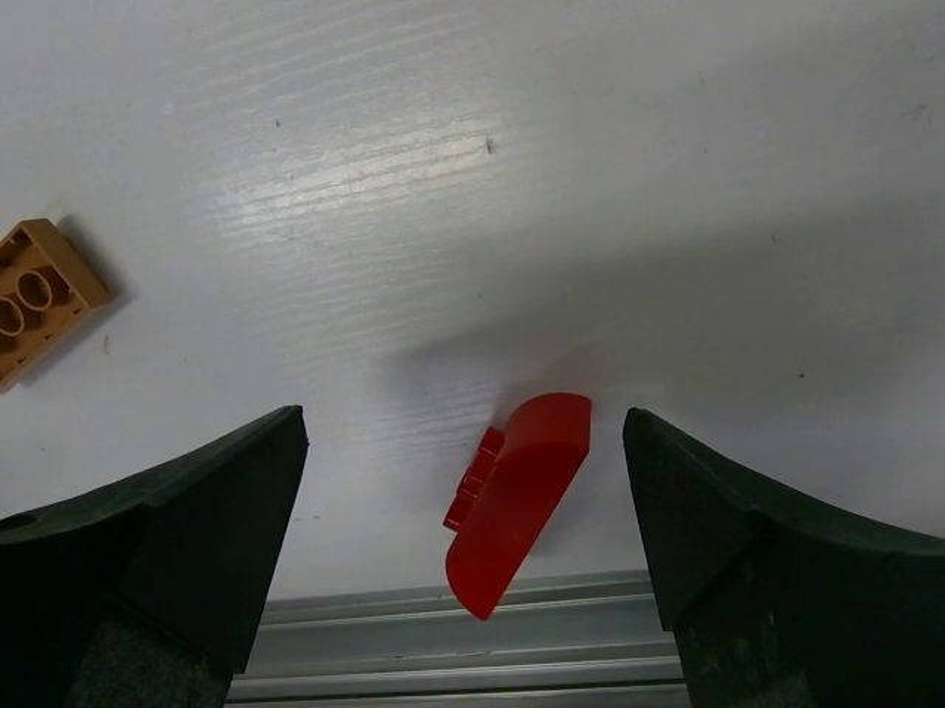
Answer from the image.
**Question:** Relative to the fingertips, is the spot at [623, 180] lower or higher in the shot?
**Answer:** higher

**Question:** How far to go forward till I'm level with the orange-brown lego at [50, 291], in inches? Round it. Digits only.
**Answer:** 2

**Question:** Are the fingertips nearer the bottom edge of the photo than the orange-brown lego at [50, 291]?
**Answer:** yes

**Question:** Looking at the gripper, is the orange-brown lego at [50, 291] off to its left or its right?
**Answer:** left

